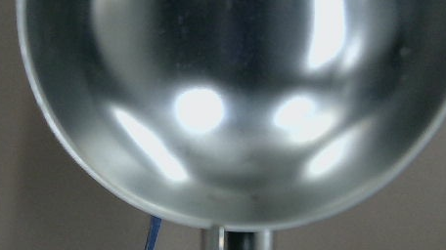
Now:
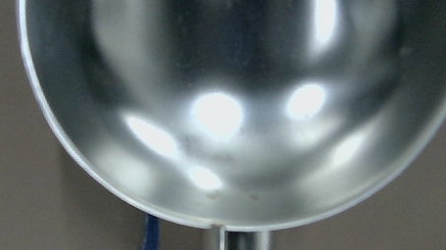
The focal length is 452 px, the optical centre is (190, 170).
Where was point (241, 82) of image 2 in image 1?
moved
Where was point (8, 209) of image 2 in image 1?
[69, 247]
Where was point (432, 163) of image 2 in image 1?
out of view
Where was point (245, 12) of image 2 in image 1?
moved
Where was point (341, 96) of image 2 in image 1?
moved
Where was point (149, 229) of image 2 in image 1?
out of view
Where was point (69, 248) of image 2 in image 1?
out of view
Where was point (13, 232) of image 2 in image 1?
out of view
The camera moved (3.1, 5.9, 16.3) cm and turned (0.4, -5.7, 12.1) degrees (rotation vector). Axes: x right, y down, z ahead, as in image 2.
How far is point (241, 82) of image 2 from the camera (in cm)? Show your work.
In image 1: it moved, so can't triangulate
Depth ≈ 13.9 cm
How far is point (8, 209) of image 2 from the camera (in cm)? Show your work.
In image 1: (69, 247)
Lens distortion: small
Corrected for the turn = (69, 247) rotated by (-0.4, 5.7, -12.1) degrees = (134, 267)
Parallax in x = 134 − 8 = 126 px
Pixels from centre = 134 − 190 = -56 px
Depth = (focal length × move right − pixels from centre × move ahead) ÷ parallax = (452 × 3.1 − (-56) × 16.3) ÷ 126 = (1401.2 − (-912.8)) ÷ 126 = 2314 ÷ 126 = 18.4 cm
